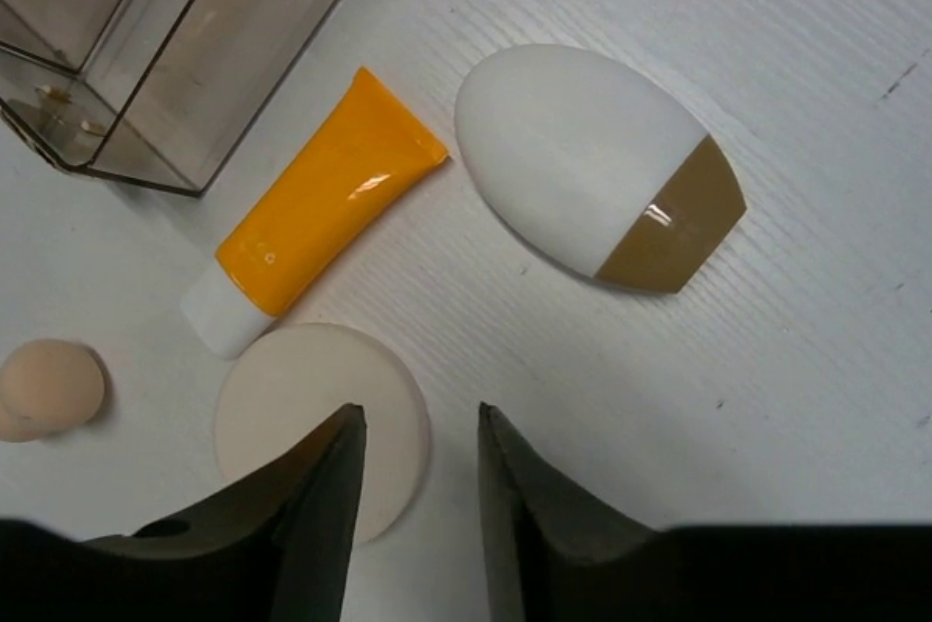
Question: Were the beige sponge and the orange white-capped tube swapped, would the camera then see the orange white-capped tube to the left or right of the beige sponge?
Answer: left

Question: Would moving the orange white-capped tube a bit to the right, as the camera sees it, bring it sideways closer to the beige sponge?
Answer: no

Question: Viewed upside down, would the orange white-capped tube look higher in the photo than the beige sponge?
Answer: no

